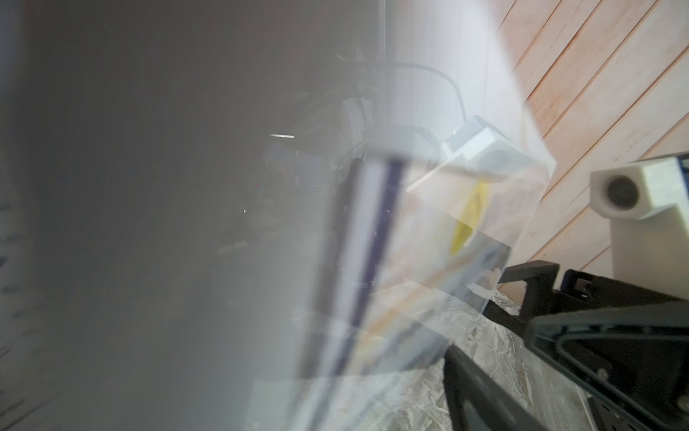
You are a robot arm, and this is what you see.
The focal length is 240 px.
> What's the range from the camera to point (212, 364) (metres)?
0.205 m.
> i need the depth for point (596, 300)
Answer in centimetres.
18.0 cm.
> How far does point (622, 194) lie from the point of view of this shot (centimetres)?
16.5 cm.
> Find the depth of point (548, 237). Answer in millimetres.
508 mm.
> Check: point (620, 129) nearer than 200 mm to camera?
No.
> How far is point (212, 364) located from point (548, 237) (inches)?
25.0 in.
